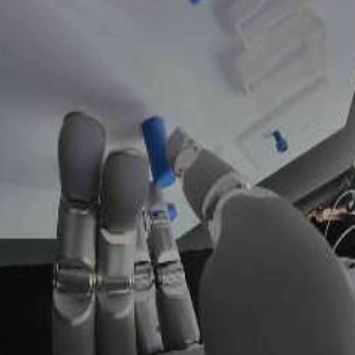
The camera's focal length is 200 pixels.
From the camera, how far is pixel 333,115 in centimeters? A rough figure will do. Maybe 24 centimetres.
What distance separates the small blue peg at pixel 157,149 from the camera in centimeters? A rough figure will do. Approximately 13 centimetres.
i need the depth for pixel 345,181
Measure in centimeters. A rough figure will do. It's roughly 109 centimetres from the lens.
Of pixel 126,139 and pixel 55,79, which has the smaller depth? Pixel 55,79, by the look of it.
